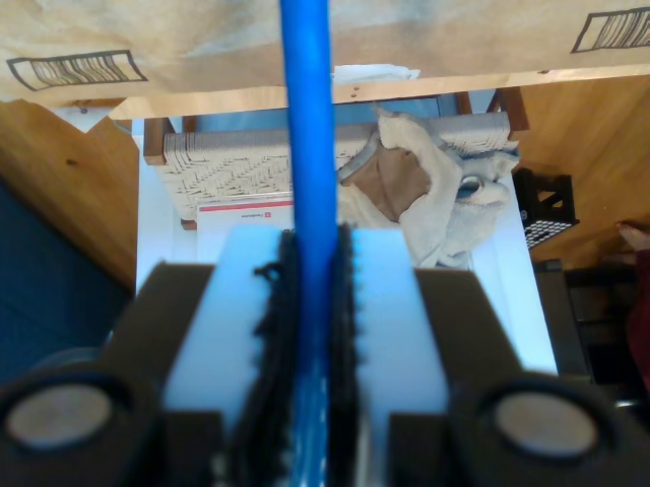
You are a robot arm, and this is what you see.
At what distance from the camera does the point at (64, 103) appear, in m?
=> roughly 0.444 metres
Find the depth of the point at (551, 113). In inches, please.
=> roughly 81.8 inches
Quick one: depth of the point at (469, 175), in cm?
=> roughly 147.2 centimetres
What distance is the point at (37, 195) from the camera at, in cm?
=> roughly 233.3 centimetres
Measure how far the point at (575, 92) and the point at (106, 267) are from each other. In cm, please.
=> roughly 221.3 centimetres
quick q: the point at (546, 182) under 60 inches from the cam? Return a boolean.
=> false
